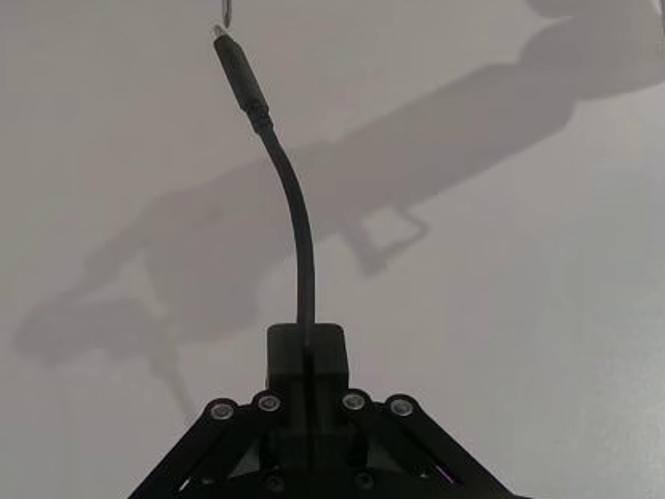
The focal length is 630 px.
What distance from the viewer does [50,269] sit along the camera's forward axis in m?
0.344

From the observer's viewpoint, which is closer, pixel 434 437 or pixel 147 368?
pixel 434 437

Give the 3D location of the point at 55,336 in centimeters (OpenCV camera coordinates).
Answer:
(-14.6, 4.6, 31.8)

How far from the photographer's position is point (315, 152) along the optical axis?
37.4 centimetres

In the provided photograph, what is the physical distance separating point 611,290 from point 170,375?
0.215 meters

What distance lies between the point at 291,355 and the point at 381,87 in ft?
0.920

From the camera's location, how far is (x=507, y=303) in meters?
0.307

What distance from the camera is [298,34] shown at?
44.5cm

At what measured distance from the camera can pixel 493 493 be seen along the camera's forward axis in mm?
111

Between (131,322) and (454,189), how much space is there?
18.6cm

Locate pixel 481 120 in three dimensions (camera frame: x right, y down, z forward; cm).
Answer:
(8.7, -7.5, 37.8)

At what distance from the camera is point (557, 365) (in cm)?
28.7

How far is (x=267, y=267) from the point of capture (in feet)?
1.082

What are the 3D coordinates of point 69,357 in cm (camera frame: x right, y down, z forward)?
(-13.5, 5.5, 31.0)

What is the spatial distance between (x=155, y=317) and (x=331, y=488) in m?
0.228

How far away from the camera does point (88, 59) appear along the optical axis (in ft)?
1.519

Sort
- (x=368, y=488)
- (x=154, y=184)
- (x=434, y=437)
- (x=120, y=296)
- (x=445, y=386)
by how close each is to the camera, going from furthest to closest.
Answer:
(x=154, y=184) → (x=120, y=296) → (x=445, y=386) → (x=434, y=437) → (x=368, y=488)

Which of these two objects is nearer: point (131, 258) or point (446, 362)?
point (446, 362)

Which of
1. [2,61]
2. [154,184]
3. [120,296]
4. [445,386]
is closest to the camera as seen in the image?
[445,386]

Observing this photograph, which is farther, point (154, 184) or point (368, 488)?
point (154, 184)

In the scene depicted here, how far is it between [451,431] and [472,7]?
301mm

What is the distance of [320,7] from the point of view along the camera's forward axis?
46.2 centimetres

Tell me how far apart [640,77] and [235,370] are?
295 millimetres
